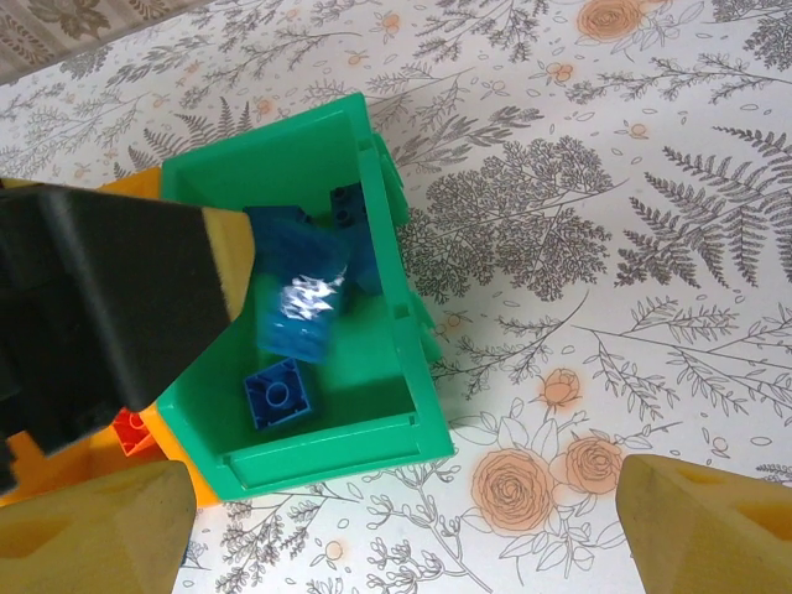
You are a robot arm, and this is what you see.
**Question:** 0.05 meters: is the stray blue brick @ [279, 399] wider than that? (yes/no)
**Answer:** No

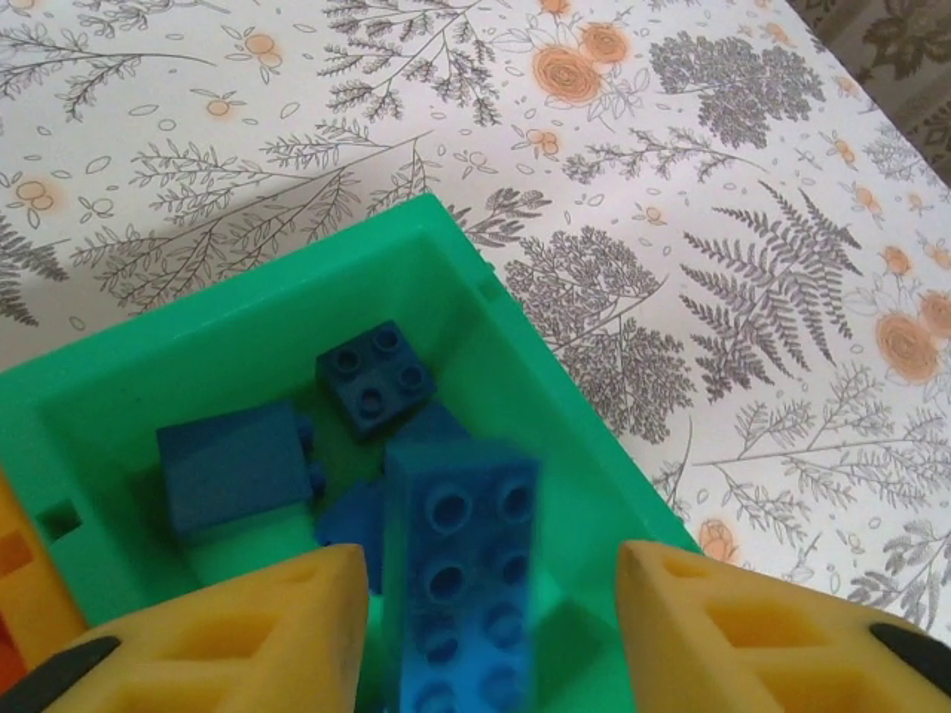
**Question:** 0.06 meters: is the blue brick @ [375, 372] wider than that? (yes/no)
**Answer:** No

